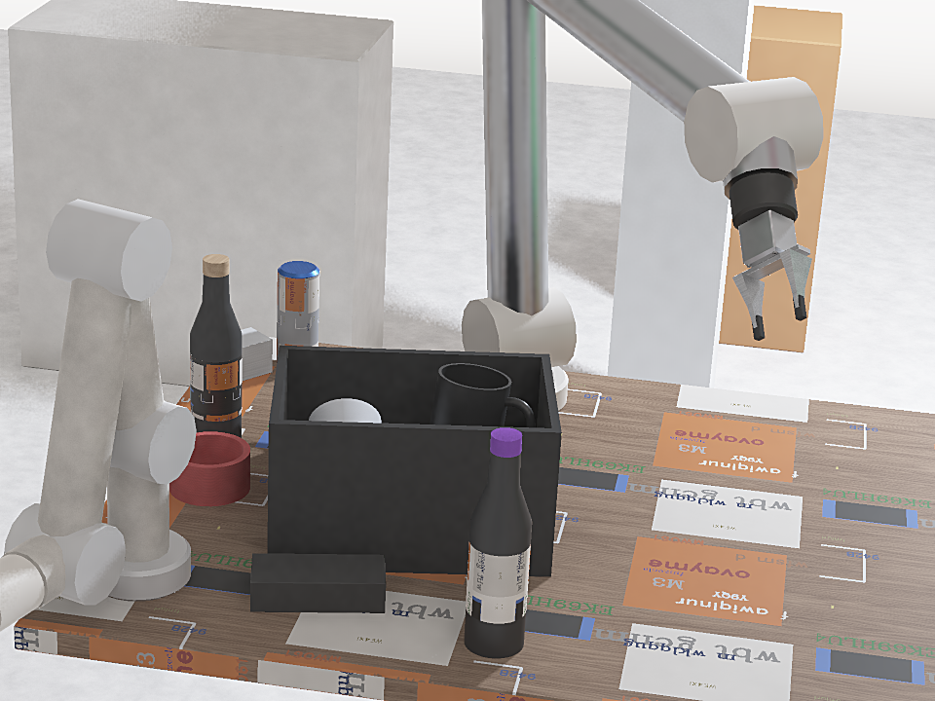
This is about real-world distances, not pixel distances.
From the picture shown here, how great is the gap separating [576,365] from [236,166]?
3.050 ft

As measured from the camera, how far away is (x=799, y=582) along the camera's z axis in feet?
7.306

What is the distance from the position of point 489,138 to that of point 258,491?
1.661ft

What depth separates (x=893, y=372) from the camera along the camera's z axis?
475.1 centimetres

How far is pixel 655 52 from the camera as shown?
2.243 m

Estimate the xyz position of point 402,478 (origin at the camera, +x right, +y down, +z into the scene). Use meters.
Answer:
(-0.067, 0.132, 2.161)

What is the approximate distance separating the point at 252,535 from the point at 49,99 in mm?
2241

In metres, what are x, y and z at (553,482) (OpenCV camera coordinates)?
(0.089, 0.137, 2.167)

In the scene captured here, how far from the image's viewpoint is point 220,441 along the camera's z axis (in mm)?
2380

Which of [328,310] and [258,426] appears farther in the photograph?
[328,310]

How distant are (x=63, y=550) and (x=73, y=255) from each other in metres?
0.289

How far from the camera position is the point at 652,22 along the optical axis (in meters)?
2.269

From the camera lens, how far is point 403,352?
2312 mm

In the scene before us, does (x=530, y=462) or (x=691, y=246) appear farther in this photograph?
(x=691, y=246)

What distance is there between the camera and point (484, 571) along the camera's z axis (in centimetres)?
202.4

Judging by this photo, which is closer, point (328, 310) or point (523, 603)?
point (523, 603)

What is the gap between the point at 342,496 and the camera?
2.167 m
